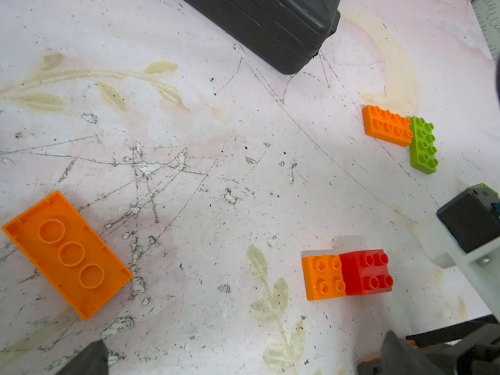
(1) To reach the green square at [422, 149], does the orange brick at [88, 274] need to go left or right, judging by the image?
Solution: Right
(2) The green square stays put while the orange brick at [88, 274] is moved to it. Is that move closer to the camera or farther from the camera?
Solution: Farther
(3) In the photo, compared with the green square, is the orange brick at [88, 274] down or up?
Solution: Down
